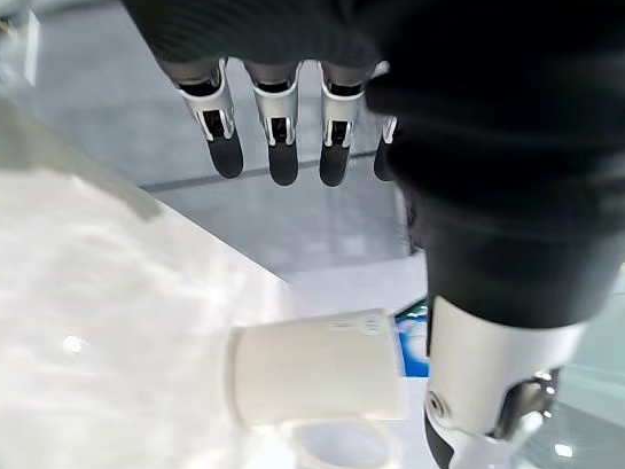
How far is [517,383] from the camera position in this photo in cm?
8.6

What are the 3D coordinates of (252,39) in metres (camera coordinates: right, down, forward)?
(-0.012, -0.040, 0.077)

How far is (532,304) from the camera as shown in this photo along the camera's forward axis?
0.068 metres

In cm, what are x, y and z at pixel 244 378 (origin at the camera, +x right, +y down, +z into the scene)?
(-5.0, 10.8, 26.3)

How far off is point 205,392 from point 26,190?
15.9cm

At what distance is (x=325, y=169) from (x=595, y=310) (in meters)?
0.155

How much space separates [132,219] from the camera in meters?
0.180

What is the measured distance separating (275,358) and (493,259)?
223 mm

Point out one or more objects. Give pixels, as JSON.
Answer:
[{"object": "cup", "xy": [314, 366]}]

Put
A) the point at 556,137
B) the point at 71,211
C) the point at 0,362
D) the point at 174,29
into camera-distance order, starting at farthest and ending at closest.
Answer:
the point at 71,211, the point at 0,362, the point at 174,29, the point at 556,137

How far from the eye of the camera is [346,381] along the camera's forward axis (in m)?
0.242

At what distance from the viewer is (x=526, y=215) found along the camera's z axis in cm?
5.9

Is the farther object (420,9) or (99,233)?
(99,233)

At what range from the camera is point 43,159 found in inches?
5.76

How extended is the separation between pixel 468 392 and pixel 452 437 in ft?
0.091

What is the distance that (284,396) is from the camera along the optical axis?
9.97 inches

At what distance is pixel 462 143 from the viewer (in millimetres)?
60

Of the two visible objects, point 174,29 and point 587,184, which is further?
point 174,29
